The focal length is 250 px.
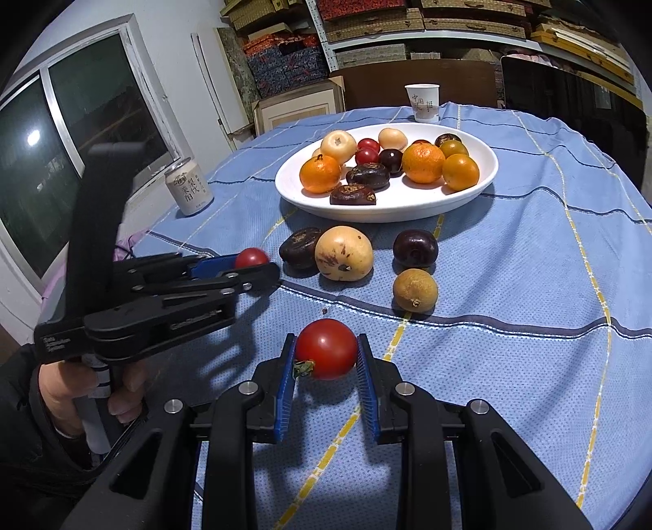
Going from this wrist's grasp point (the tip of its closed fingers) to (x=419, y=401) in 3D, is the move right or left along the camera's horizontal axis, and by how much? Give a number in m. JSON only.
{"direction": "right", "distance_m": 0.028}

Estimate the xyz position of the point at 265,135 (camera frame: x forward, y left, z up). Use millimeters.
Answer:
(627, 178, 410)

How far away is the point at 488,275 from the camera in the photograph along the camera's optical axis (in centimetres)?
15.2

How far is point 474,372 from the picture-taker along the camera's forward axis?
11.6 centimetres

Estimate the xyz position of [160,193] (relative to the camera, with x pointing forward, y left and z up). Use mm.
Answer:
(1096, 912, 463)

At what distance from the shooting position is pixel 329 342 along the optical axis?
0.11 meters

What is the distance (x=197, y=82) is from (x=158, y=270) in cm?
159.8

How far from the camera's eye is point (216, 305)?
11.5cm

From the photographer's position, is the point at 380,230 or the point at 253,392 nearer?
the point at 253,392

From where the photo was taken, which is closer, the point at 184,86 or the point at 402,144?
the point at 402,144

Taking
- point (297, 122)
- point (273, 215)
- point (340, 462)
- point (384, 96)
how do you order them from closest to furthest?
point (340, 462) < point (273, 215) < point (297, 122) < point (384, 96)

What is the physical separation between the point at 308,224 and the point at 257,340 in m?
0.13

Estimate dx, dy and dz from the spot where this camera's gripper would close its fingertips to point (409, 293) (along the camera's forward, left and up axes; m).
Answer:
(0.014, -0.047, 0.028)

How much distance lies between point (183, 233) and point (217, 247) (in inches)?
4.79

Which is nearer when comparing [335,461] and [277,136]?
[335,461]

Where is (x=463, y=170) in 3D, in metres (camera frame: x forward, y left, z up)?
(0.191, -0.125, 0.099)

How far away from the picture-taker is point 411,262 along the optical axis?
0.17 m

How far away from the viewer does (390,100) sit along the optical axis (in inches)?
41.64

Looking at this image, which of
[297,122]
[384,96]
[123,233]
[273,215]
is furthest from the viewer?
[384,96]

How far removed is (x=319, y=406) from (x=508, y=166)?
1.158ft

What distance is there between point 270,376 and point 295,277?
127 mm

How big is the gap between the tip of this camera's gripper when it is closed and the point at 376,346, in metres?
0.03

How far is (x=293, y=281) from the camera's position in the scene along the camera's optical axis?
0.20 meters

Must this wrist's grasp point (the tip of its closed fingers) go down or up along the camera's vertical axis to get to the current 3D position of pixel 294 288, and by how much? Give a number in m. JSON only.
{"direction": "up", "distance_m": 0.029}

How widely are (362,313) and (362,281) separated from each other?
0.03 meters

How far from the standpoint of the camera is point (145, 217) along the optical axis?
1.04 meters

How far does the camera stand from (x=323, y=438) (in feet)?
0.38
